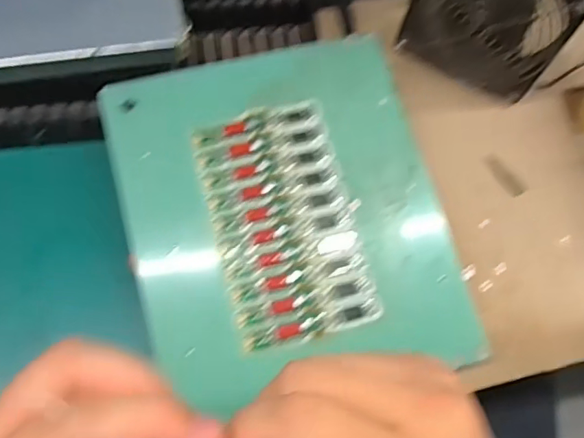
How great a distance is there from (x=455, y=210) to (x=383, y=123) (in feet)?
0.303

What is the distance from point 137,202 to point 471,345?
252 millimetres

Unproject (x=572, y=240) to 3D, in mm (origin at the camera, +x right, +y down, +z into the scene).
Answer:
(220, 17, 411)

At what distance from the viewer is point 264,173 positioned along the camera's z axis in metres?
0.378

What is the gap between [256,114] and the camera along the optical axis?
1.271 feet

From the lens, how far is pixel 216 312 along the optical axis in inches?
13.94

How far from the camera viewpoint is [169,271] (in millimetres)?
354

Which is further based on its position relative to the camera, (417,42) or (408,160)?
(417,42)

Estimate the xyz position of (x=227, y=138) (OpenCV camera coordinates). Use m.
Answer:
(-0.047, -0.059, 0.382)

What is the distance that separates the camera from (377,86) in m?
0.399

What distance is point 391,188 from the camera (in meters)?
0.381

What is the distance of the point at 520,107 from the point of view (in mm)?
451

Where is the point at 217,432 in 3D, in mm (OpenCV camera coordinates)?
(-25, 71, 173)

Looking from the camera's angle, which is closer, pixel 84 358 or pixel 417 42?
pixel 84 358

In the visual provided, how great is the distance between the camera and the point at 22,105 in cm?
42.2

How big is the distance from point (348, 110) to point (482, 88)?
0.137 metres

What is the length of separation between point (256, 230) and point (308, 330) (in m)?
0.079

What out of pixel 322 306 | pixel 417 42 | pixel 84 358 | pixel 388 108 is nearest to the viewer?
pixel 84 358

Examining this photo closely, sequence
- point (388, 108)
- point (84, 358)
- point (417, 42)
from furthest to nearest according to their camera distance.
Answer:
point (417, 42)
point (388, 108)
point (84, 358)

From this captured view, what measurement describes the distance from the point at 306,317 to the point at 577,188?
25.2 cm

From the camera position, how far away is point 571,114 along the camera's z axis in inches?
18.00

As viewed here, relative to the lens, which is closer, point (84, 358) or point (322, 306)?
point (84, 358)

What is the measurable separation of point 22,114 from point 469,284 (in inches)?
15.05
